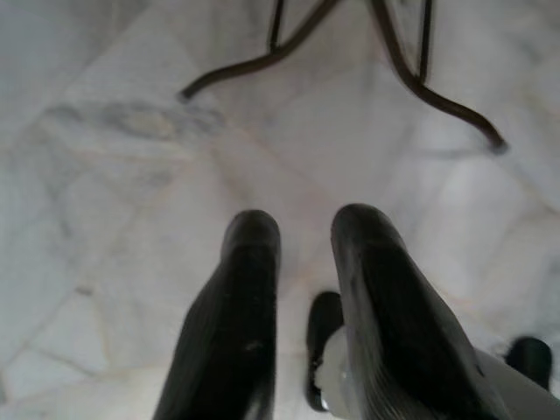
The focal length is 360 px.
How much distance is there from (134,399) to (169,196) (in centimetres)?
36.5

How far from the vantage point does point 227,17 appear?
2.605ft

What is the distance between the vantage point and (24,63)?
0.851m

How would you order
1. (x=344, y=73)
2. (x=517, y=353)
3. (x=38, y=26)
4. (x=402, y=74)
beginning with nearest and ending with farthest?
(x=402, y=74), (x=517, y=353), (x=344, y=73), (x=38, y=26)

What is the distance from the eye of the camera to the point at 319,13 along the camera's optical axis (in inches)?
18.99

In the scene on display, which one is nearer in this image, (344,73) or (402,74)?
(402,74)

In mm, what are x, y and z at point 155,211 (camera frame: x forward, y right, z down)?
(678, -240, 6)

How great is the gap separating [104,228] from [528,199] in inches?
30.97

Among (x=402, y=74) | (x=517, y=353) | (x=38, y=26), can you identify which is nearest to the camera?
(x=402, y=74)

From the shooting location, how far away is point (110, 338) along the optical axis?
2.122ft

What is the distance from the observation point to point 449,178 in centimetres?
66.2

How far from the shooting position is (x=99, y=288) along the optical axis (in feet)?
2.177

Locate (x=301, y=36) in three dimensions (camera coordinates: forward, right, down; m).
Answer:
(0.514, 0.027, -0.245)

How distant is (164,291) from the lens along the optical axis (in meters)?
0.653

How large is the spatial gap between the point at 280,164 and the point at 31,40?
699 millimetres

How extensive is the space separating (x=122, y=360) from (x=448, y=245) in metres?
0.616

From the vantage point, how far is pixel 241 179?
0.675 metres

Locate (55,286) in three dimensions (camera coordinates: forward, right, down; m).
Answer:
(0.672, -0.426, 0.148)

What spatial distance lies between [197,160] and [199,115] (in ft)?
0.318

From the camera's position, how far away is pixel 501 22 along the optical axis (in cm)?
85.5

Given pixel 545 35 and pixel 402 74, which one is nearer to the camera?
pixel 402 74

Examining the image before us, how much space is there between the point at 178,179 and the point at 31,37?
0.569m
